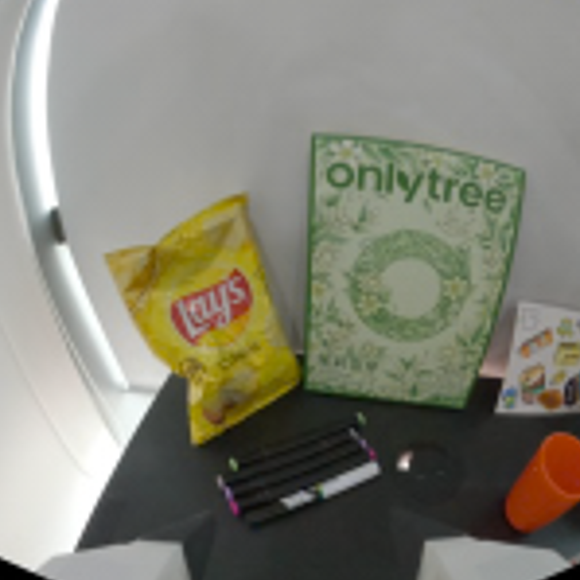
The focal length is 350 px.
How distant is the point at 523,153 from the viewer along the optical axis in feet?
0.849

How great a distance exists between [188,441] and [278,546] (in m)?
0.157

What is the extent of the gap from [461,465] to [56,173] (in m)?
0.625

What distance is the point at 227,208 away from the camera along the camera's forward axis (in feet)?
1.092

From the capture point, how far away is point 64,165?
357 mm

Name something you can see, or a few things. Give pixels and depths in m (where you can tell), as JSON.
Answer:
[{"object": "black table", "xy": [309, 562], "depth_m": 0.223}, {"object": "small picture card", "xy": [554, 360], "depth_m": 0.335}, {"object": "orange cup", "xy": [550, 480]}, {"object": "green Onlytree box", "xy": [406, 278], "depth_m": 0.321}]

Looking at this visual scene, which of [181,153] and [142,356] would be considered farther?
[142,356]

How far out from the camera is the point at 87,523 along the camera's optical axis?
23.9 centimetres

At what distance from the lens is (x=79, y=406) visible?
0.459 metres

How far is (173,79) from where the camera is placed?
0.291 m

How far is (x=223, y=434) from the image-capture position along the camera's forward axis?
0.350 metres

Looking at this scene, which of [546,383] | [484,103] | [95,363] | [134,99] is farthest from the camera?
[95,363]

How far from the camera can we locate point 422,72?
247 mm

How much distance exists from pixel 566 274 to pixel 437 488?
0.295 m

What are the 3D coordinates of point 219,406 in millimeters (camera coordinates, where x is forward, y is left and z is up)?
(329, 73, -118)

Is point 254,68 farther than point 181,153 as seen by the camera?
No

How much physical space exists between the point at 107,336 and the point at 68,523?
33.3 centimetres

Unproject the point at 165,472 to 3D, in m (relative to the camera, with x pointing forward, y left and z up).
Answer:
(0.303, 0.134, -0.187)
